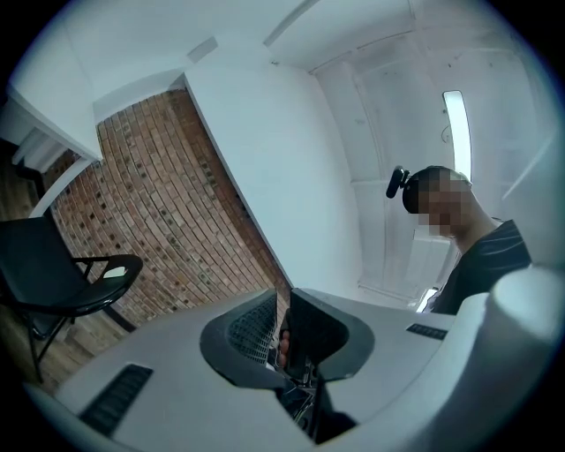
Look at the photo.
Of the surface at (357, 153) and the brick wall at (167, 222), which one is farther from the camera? The surface at (357, 153)
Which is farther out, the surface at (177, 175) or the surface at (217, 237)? The surface at (217, 237)
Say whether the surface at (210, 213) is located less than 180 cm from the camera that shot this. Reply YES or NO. YES
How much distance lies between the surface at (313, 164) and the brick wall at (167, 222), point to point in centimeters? Around 135.9 cm
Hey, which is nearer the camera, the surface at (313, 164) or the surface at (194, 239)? The surface at (194, 239)
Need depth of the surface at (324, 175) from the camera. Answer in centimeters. Around 141.6 cm
